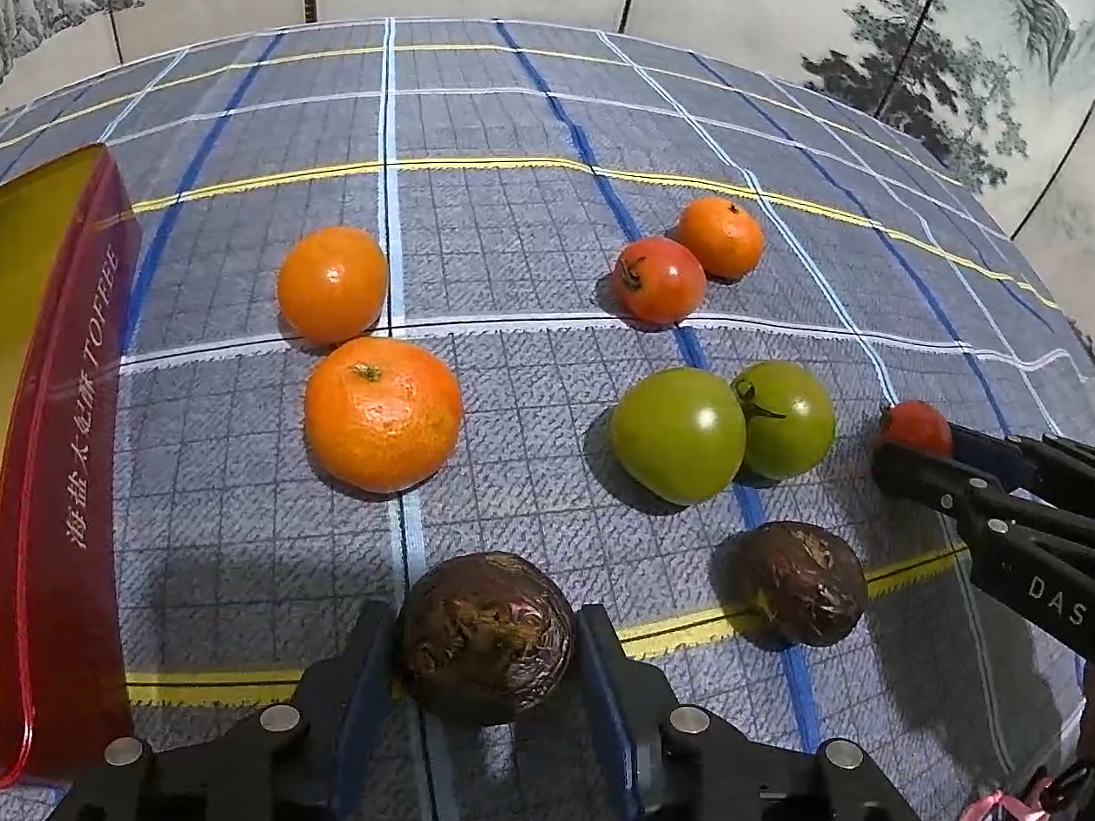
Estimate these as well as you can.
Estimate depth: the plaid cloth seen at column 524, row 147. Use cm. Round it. 24cm
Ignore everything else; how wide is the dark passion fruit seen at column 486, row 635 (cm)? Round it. 4cm
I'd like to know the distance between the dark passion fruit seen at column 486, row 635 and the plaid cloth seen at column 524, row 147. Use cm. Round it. 25cm
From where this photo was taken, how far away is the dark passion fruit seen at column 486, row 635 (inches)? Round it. 4in
